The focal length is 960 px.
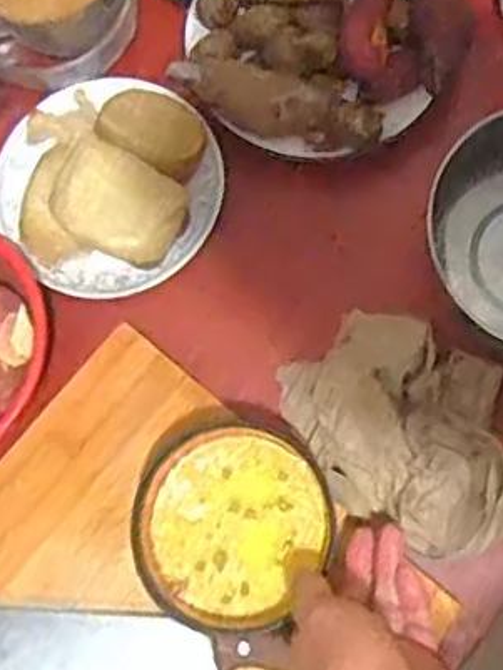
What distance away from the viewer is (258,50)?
736 mm

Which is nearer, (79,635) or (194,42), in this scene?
(79,635)

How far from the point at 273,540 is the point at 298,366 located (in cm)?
12.7

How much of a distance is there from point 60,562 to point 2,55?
38.6cm

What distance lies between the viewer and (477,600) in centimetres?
64.8

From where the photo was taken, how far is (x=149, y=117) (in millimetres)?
675

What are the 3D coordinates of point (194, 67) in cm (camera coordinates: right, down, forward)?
(-4.2, -19.5, 69.3)

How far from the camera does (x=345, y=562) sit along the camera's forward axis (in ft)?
2.029

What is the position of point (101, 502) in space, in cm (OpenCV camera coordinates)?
(-10.1, 11.2, 67.9)

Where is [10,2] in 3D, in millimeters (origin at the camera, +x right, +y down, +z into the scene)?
(-171, -236, 676)

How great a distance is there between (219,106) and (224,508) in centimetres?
28.8

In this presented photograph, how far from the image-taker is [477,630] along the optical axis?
2.102 ft

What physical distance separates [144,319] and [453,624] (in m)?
0.302

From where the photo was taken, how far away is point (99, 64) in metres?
0.742

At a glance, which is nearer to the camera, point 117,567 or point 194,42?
point 117,567

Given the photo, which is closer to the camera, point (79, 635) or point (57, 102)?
point (79, 635)

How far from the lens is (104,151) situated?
66.2cm

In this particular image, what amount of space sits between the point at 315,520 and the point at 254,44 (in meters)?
0.362

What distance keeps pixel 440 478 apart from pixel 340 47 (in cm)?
31.2

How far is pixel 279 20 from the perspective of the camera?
720 millimetres

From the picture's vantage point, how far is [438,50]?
0.671 metres
